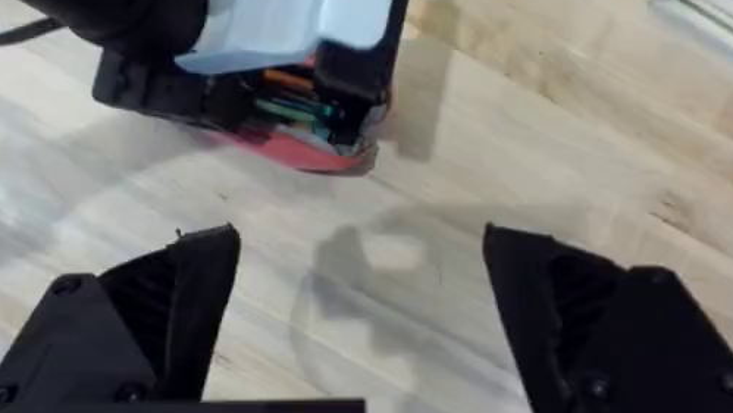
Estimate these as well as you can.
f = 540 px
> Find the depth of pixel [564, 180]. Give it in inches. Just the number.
18.5
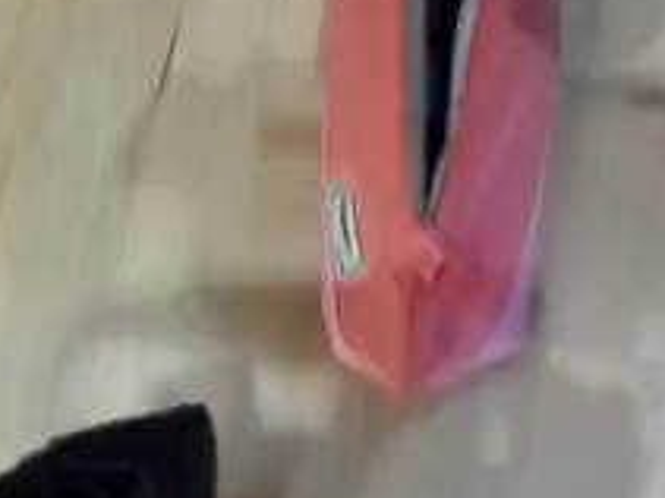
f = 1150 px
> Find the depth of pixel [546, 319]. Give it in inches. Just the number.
18.9
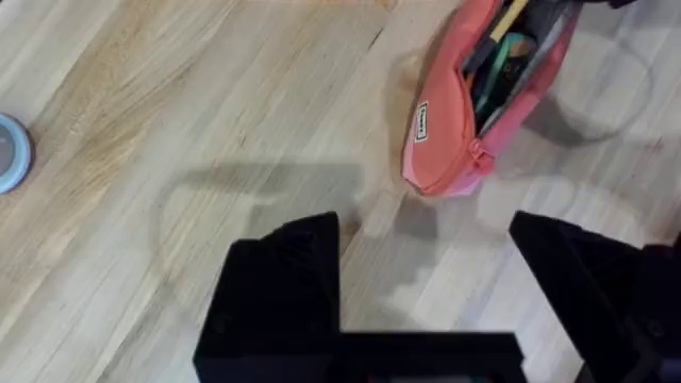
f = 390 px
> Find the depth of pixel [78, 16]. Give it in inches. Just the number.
14.8
